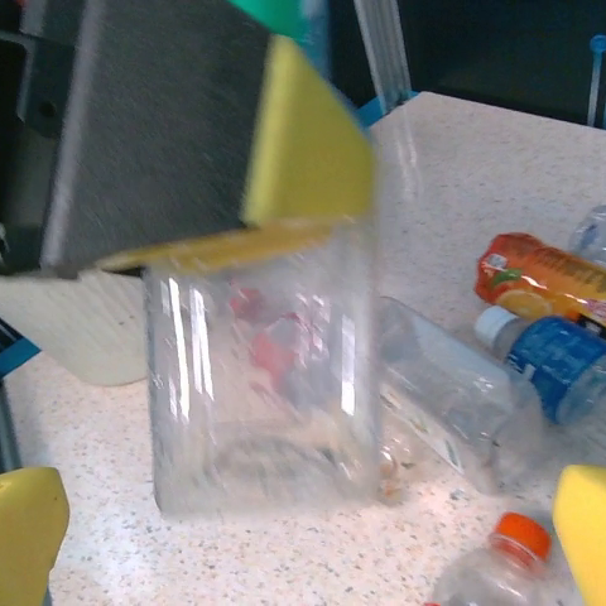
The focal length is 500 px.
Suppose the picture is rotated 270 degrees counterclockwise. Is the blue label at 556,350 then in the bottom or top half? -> bottom
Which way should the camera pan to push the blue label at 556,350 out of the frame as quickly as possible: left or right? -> left
